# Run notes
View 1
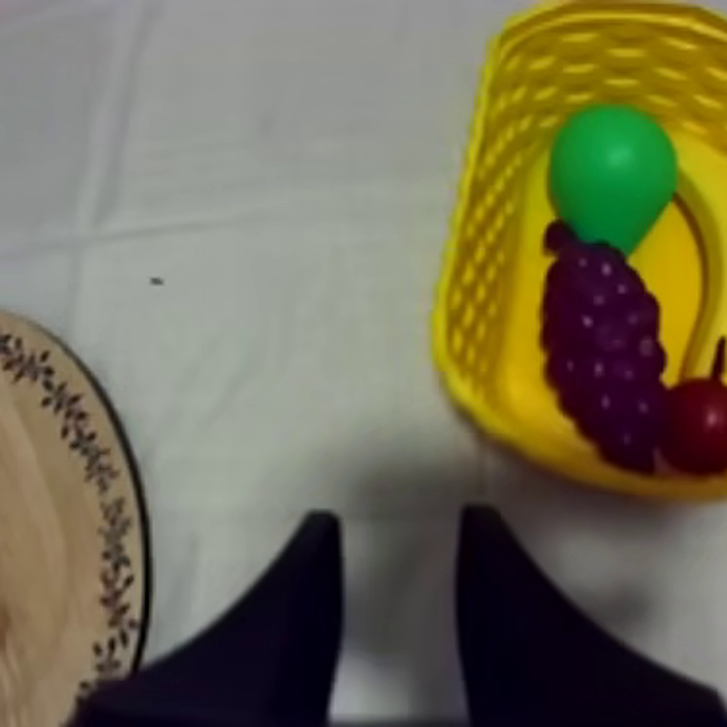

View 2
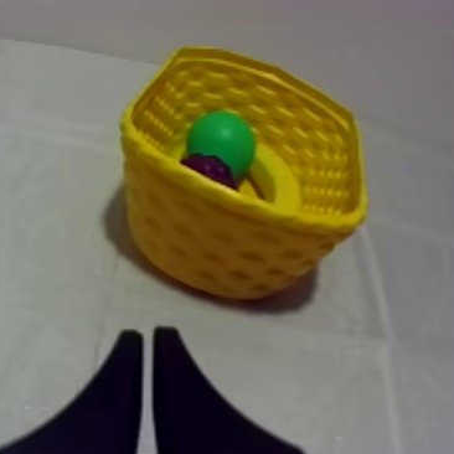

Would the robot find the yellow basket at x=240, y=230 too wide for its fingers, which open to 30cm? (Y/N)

N

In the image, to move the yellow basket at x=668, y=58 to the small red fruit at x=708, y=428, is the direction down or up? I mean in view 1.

down

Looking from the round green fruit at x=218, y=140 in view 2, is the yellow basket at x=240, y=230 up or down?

down

